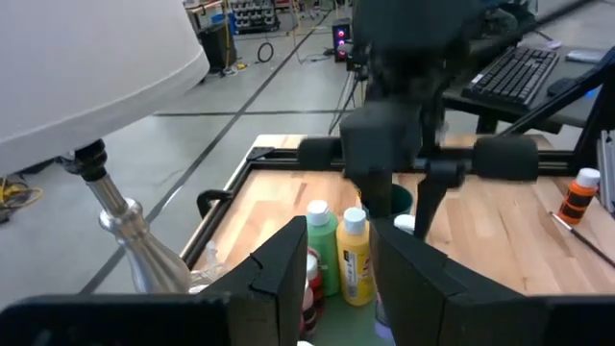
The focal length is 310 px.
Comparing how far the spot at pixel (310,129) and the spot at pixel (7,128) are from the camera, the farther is the spot at pixel (310,129).
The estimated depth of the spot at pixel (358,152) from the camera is 20.8 cm.
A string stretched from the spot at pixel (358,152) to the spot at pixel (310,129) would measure 256.5 cm.
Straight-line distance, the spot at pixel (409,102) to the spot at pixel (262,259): 18.1 cm.
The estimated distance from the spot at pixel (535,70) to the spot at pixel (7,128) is 112.9 cm.
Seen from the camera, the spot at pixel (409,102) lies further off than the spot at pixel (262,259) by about 14.5 cm.
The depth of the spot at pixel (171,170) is 244.5 cm.
